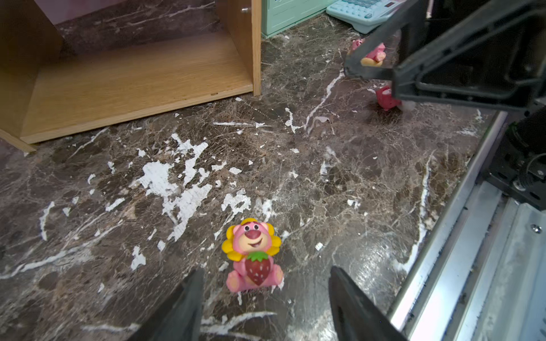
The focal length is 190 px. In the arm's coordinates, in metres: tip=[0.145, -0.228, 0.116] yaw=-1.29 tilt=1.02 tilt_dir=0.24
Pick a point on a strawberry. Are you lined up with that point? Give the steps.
Strawberry: at (256, 263)
Spot straight below the gripper: (261, 283)
Offset right in the picture ≈ -0.003 m
Offset up in the picture ≈ 0.013 m
Picture right, in the arm's axes = (cos(yaw), sin(yaw)) = (cos(-1.29), sin(-1.29)) = (0.277, -0.961)
Picture up, in the arm's axes = (-sin(yaw), cos(yaw)) = (0.961, 0.277)
Move = offset right · picture right + offset up · picture up = -0.003 · (0.277, -0.961) + 0.013 · (0.961, 0.277) = (0.012, 0.006) m
New position = tip + move = (0.145, -0.228) + (0.012, 0.006) = (0.157, -0.222) m
Distance to move = √(0.012² + 0.006²) = 0.013 m
Lined up (within 0.02 m)? 0.013 < 0.02, so yes
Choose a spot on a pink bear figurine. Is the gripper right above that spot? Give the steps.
Pink bear figurine: at (251, 245)
Spot straight below the gripper: (261, 283)
Offset right in the picture ≈ -0.009 m
Offset up in the picture ≈ 0.027 m
Picture right, in the arm's axes = (cos(yaw), sin(yaw)) = (cos(-1.29), sin(-1.29)) = (0.277, -0.961)
Picture up, in the arm's axes = (-sin(yaw), cos(yaw)) = (0.961, 0.277)
Move = offset right · picture right + offset up · picture up = -0.009 · (0.277, -0.961) + 0.027 · (0.961, 0.277) = (0.023, 0.016) m
New position = tip + move = (0.145, -0.228) + (0.023, 0.016) = (0.168, -0.212) m
Distance to move = √(0.023² + 0.016²) = 0.028 m
Lined up (within 0.02 m)? 0.028 ≥ 0.02, so no
